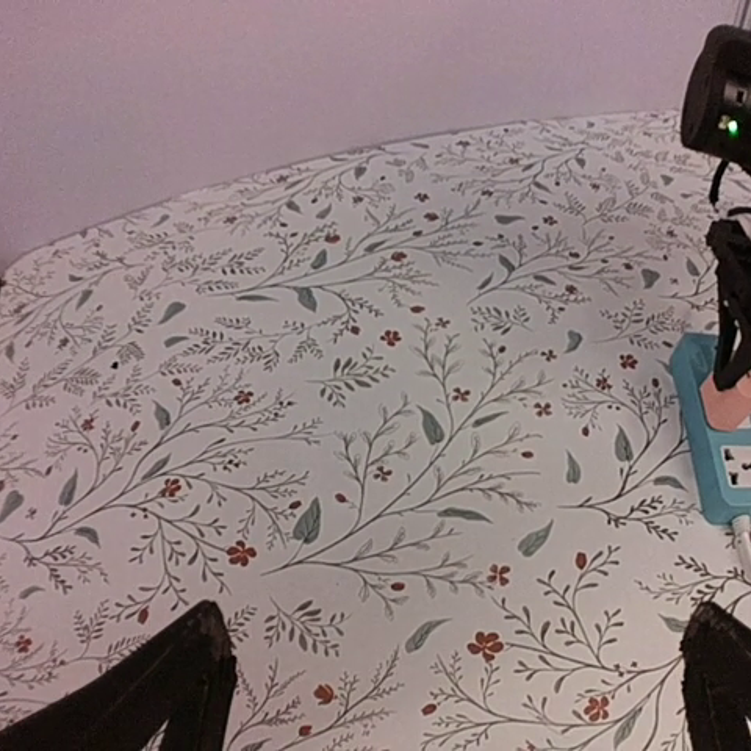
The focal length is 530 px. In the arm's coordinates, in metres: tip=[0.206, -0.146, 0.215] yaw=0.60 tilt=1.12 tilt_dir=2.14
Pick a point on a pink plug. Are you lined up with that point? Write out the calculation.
Pink plug: at (729, 407)
Where the gripper would land if it went straight down: (431, 702)
Offset right in the image ≈ 0.199 m
Offset up in the image ≈ 0.173 m
Image right, in the arm's axes = (cos(yaw), sin(yaw)) = (cos(0.60), sin(0.60)) = (0.825, 0.565)
Image up, in the arm's axes = (-sin(yaw), cos(yaw)) = (-0.565, 0.825)
Move = offset right × image right + offset up × image up = 0.199 × (0.825, 0.565) + 0.173 × (-0.565, 0.825) = (0.066, 0.255) m
Goal = tip + move = (0.206, -0.146) + (0.066, 0.255) = (0.272, 0.109) m
Distance to move = √(0.066² + 0.255²) = 0.263 m
Lined up (within 0.02 m)? 0.263 ≥ 0.02, so no
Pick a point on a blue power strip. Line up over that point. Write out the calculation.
Blue power strip: at (736, 484)
Where the gripper would land if it went straight down: (431, 702)
Offset right in the image ≈ 0.206 m
Offset up in the image ≈ 0.127 m
Image right, in the arm's axes = (cos(yaw), sin(yaw)) = (cos(0.60), sin(0.60)) = (0.825, 0.565)
Image up, in the arm's axes = (-sin(yaw), cos(yaw)) = (-0.565, 0.825)
Move = offset right × image right + offset up × image up = 0.206 × (0.825, 0.565) + 0.127 × (-0.565, 0.825) = (0.098, 0.221) m
Goal = tip + move = (0.206, -0.146) + (0.098, 0.221) = (0.304, 0.075) m
Distance to move = √(0.098² + 0.221²) = 0.242 m
Lined up already (within 0.02 m)? 0.242 ≥ 0.02, so no
